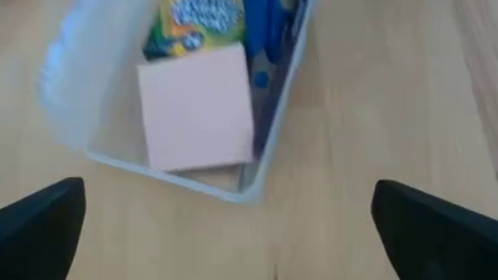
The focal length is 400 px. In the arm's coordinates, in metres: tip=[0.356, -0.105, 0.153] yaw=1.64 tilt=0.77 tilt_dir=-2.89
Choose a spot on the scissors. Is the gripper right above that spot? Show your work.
Scissors: pixel (268, 8)
Spot straight below the gripper: (252, 260)
Offset right in the image ≈ 0.022 m
Offset up in the image ≈ 0.154 m
Image right, in the arm's axes = (cos(yaw), sin(yaw)) = (cos(1.64), sin(1.64)) = (-0.069, 0.998)
Image up, in the arm's axes = (-sin(yaw), cos(yaw)) = (-0.998, -0.069)
Move = offset right × image right + offset up × image up = 0.022 × (-0.069, 0.998) + 0.154 × (-0.998, -0.069) = (-0.155, 0.011) m
Target = tip + move = (0.356, -0.105) + (-0.155, 0.011) = (0.201, -0.094) m
Length of the move = √((-0.155)² + 0.011²) = 0.155 m
Lined up (within 0.02 m)? 0.155 ≥ 0.02, so no
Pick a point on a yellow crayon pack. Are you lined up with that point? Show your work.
Yellow crayon pack: pixel (200, 20)
Spot straight below the gripper: (252, 260)
Offset right in the image ≈ -0.025 m
Offset up in the image ≈ 0.158 m
Image right, in the arm's axes = (cos(yaw), sin(yaw)) = (cos(1.64), sin(1.64)) = (-0.069, 0.998)
Image up, in the arm's axes = (-sin(yaw), cos(yaw)) = (-0.998, -0.069)
Move = offset right × image right + offset up × image up = -0.025 × (-0.069, 0.998) + 0.158 × (-0.998, -0.069) = (-0.156, -0.036) m
Target = tip + move = (0.356, -0.105) + (-0.156, -0.036) = (0.200, -0.141) m
Length of the move = √((-0.156)² + (-0.036)²) = 0.160 m
Lined up (within 0.02 m)? 0.160 ≥ 0.02, so no
